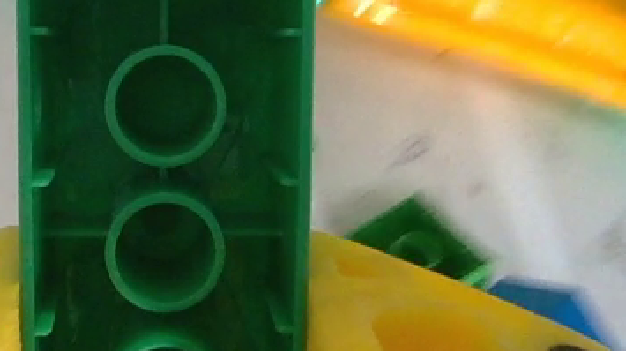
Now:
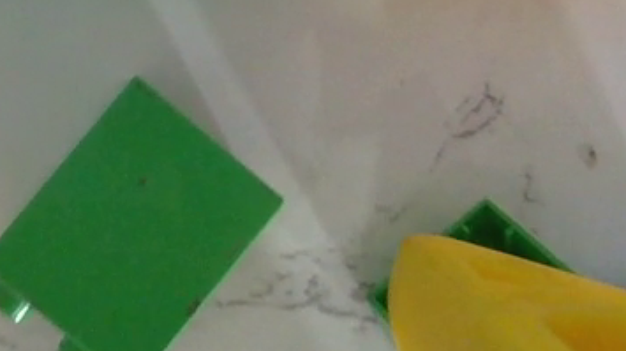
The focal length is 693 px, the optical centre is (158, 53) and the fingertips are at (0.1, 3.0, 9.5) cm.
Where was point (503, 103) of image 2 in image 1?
[428, 146]
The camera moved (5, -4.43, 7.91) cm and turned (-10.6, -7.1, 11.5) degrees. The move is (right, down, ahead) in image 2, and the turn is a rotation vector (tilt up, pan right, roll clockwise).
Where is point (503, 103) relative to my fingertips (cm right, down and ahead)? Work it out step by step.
Match in image 1: (428, 146)
Lens distortion: small
Corrected for the turn = (428, 146) rotated by (10.6, 7.1, -11.5) degrees = (533, -48)
Parallax in y = -48 − 103 = -151 px
Pixels from centre = -48 − 53 = -101 px
Depth = (focal length × move down − pixels from centre × move ahead) / parallax = (693 × (-4.43) − (-101) × 7.91) / (-151) = (-3069.99 − (-798.91)) / (-151) = -2271.08 / (-151) = 15.0 cm
Right of the camera = (x − centre x) × depth / focal length = (503 − 158) × 15.0 / 693 = 7.5 cm
Down from the camera = (y − centre y) × depth / focal length = (103 − 53) × 15.0 / 693 = 1.1 cm
From the fingertips = (right, down, depth) − fingertips = (7.5, 1.1, 15.0) − (0.1, 3.0, 9.5) = (7.4, -1.9, 5.5) cm
Between the fingers? no
